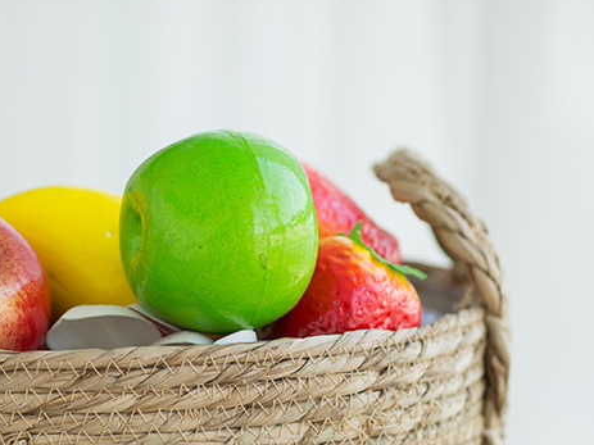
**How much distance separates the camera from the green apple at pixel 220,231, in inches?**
23.0 inches.

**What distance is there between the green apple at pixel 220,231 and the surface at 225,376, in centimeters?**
5.8 centimeters.

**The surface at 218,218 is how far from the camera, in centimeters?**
58.4 centimeters.

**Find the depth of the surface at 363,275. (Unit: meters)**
0.611 meters.

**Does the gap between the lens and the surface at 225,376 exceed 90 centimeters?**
No.

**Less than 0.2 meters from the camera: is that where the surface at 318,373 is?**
No.

